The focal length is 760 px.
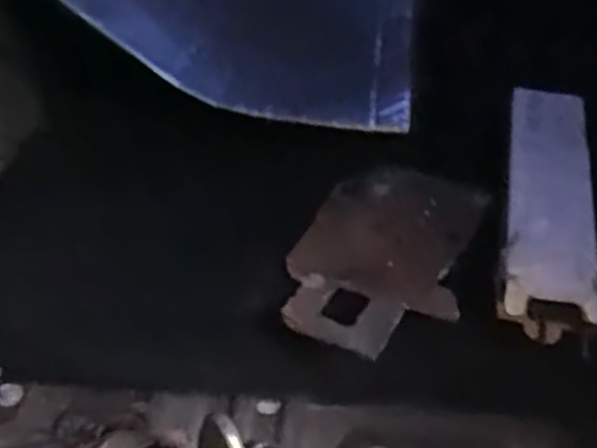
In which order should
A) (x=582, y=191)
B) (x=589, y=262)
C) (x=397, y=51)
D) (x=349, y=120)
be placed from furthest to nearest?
(x=397, y=51), (x=349, y=120), (x=582, y=191), (x=589, y=262)

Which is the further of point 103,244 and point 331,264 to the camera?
point 103,244

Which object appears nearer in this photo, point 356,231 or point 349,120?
point 356,231

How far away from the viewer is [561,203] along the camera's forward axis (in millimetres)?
717

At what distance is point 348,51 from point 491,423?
51.4 centimetres

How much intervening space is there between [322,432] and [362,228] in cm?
20.2

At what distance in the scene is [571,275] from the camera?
0.659m

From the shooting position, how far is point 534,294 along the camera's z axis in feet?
2.100

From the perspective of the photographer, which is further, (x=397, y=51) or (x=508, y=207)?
(x=397, y=51)

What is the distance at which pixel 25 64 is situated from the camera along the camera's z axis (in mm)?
867

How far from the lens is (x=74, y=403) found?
2.495 ft

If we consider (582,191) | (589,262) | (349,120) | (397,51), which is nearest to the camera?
(589,262)

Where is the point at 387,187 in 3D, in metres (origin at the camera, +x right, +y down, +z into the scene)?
(0.093, -0.039, 0.786)

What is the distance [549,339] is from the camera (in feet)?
2.126

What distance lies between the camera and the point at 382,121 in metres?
0.856

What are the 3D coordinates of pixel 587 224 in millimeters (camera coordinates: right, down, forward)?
(267, 0, 698)

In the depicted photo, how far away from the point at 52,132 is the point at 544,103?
583 mm

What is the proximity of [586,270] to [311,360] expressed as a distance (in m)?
0.267

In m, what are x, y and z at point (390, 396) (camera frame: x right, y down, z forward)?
(0.091, 0.169, 0.742)

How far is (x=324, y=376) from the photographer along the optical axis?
73.9 cm

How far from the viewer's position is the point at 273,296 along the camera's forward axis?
0.719m

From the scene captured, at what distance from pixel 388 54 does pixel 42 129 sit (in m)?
0.443

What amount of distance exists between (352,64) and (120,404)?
50.8cm
